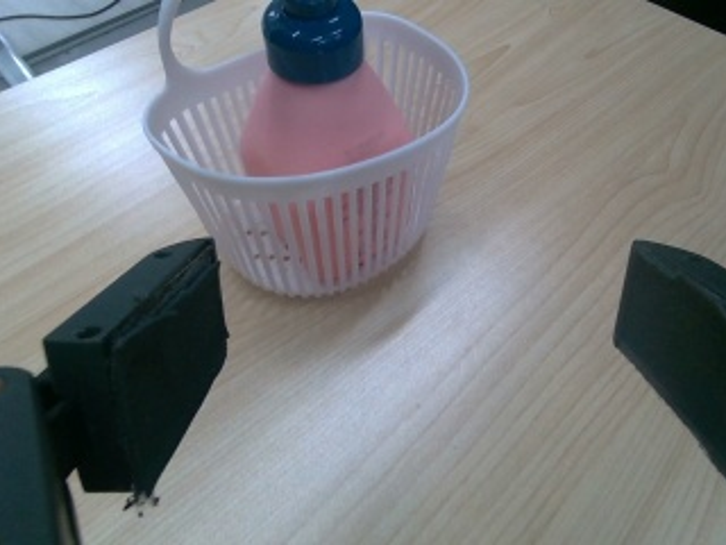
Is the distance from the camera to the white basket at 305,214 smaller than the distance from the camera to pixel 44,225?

Yes

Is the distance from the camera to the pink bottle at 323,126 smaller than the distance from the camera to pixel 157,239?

Yes

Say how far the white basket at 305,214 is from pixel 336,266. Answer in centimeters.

~4.5 centimeters

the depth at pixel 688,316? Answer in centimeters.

~7.8 centimeters

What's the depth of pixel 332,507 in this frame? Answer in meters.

~0.211 meters

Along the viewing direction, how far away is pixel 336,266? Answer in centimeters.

~24.1 centimeters

